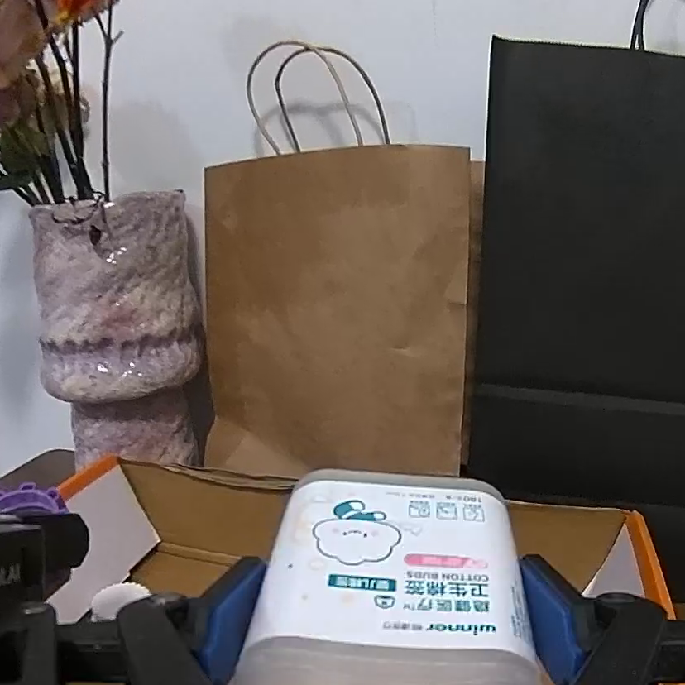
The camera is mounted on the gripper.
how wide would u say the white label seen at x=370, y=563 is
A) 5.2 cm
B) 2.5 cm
A
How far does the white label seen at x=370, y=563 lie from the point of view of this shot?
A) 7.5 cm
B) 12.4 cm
B
